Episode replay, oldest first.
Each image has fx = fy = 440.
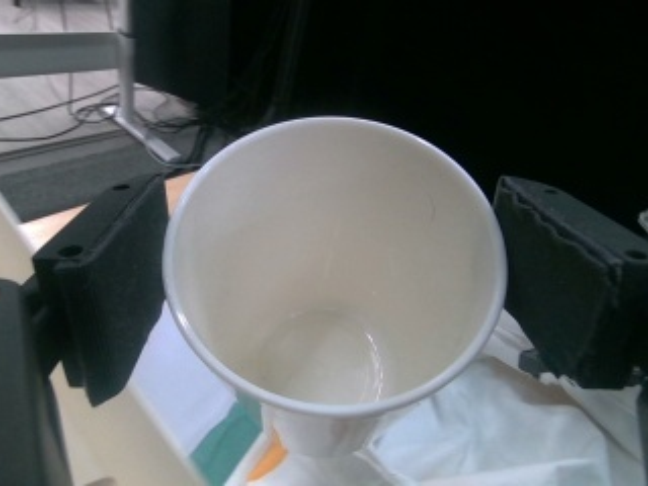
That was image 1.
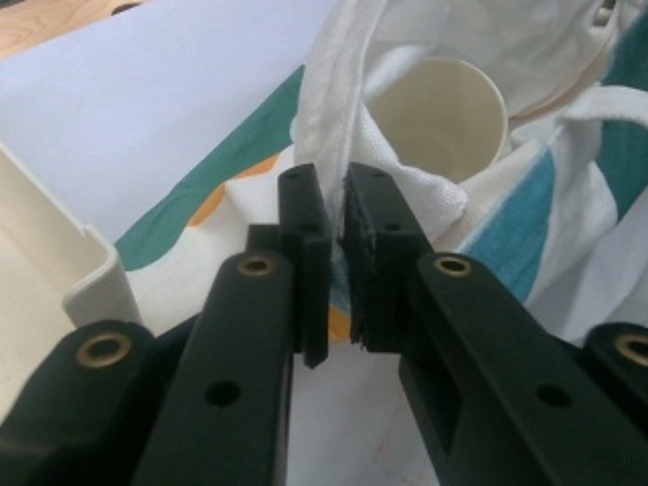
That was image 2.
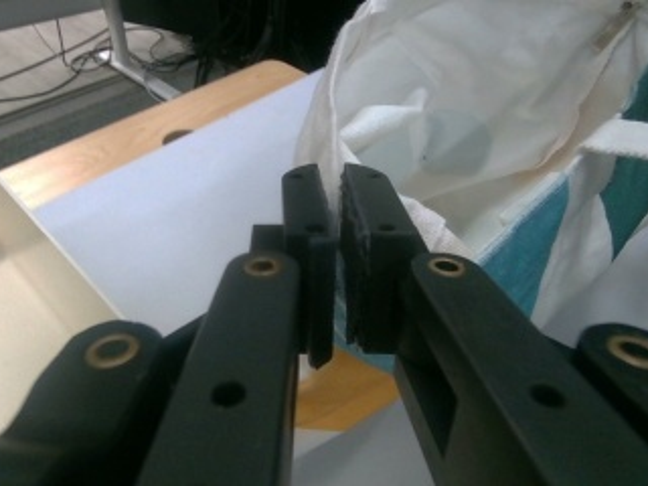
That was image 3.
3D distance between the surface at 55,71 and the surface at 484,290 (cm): 214
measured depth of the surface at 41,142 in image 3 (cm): 142
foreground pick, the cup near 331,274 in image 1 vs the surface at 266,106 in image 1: cup near 331,274 in image 1
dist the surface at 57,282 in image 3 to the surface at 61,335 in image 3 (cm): 9
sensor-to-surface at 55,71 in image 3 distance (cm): 174
